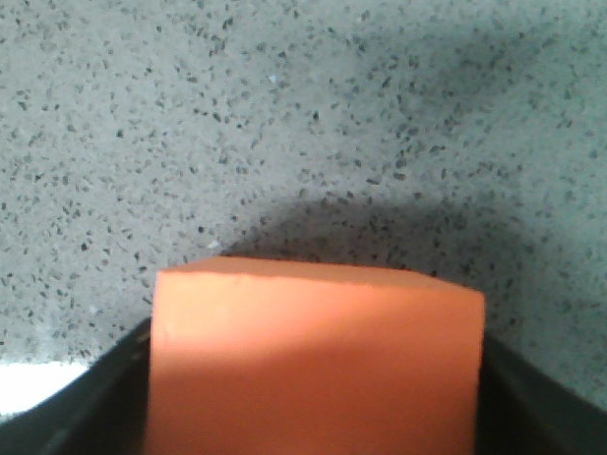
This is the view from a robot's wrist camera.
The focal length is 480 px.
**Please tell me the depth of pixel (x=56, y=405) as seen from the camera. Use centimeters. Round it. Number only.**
8

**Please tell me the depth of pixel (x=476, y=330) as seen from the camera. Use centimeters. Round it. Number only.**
9

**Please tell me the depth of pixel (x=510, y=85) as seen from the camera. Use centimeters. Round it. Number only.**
15

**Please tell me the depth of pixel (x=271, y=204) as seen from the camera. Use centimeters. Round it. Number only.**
15

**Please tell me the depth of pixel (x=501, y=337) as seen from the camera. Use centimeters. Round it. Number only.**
15

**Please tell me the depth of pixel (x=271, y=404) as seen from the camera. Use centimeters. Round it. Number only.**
8

